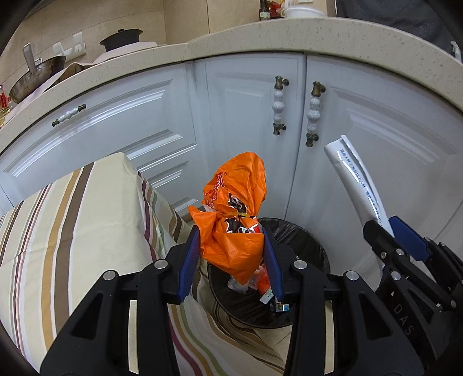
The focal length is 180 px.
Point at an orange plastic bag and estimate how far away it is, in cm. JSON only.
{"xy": [232, 238], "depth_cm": 10.8}
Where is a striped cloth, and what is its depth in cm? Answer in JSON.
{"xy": [100, 218], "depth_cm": 17.6}
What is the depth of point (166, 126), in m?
0.56
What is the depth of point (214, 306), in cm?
35.7
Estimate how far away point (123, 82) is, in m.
0.38
